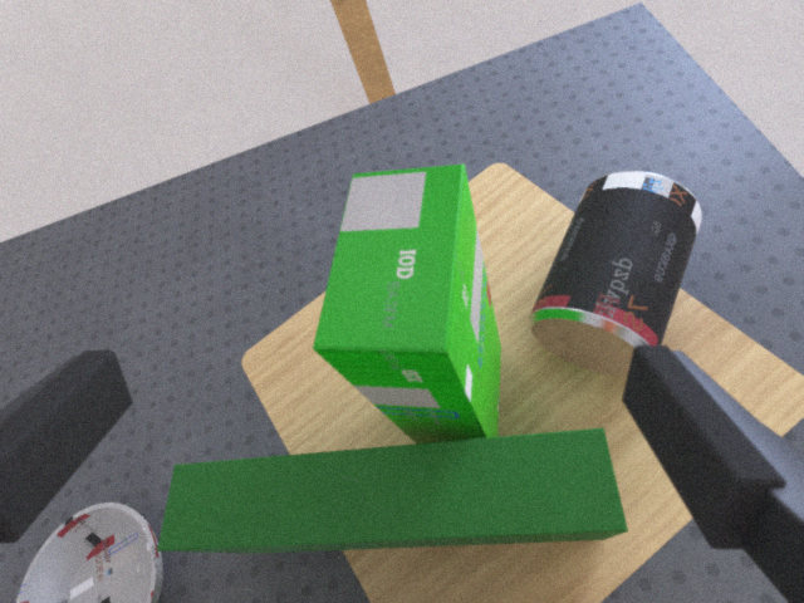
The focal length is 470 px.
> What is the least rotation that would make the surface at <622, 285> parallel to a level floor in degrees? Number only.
13
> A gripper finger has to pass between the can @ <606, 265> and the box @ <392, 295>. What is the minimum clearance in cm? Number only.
1.9
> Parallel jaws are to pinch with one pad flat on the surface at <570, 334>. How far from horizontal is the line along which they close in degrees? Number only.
0
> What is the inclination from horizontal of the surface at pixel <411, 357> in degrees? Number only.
89
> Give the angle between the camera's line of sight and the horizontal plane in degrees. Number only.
58
